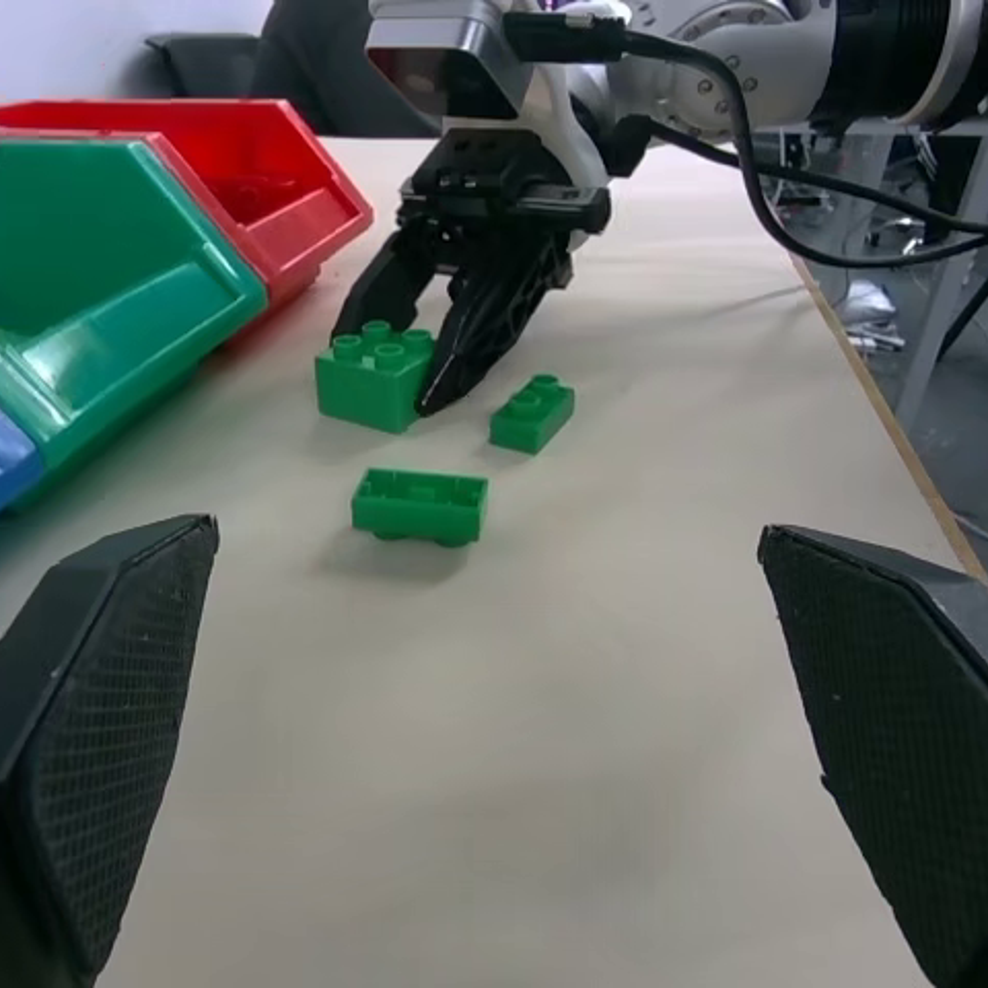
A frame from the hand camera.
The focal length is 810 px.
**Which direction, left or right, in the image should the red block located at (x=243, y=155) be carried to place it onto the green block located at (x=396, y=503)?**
Right.

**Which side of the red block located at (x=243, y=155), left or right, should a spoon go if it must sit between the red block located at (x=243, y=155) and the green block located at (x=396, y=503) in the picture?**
Right.

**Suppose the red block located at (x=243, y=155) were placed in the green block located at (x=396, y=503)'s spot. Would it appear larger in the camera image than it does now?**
Yes.

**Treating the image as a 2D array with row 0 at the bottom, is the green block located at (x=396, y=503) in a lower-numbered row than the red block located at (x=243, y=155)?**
Yes.

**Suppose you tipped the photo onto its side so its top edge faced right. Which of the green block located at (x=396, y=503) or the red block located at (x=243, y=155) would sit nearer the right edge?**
The red block.

